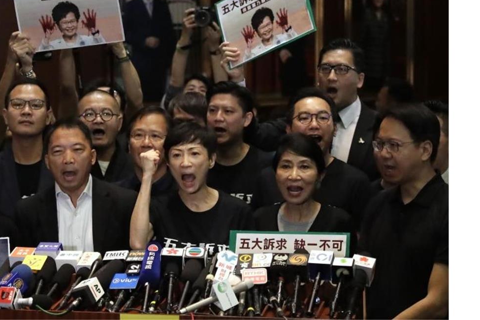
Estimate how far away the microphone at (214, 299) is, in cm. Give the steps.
Opposite edges: (178, 312), (252, 282)
Real span across the view ≈ 23.9 cm
Span in pixels = √((252 - 178)² + (312 - 282)²) = 80 px
Focal length ≈ 970 px
Distance from the camera = focal length · real span / span in pixels = 970 · 23.9 / 80 = 289.8 cm
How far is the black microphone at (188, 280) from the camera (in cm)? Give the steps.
Opposite edges: (201, 260), (177, 307)
Real span across the view ≈ 16.7 cm
Span in pixels = √((201 - 177)² + (307 - 260)²) = 53 px
Distance from the camera = focal length · real span / span in pixels = 970 · 16.7 / 53 = 305.6 cm
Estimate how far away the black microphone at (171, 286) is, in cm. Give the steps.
Opposite edges: (173, 261), (166, 311)
Real span across the view ≈ 15.9 cm
Span in pixels = √((173 - 166)² + (311 - 261)²) = 50 px
Distance from the camera = focal length · real span / span in pixels = 970 · 15.9 / 50 = 308.5 cm
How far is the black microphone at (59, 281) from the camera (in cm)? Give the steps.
Opposite edges: (69, 264), (53, 298)
Real span across the view ≈ 12.0 cm
Span in pixels = √((69 - 53)² + (298 - 264)²) = 38 px
Distance from the camera = focal length · real span / span in pixels = 970 · 12.0 / 38 = 306.3 cm
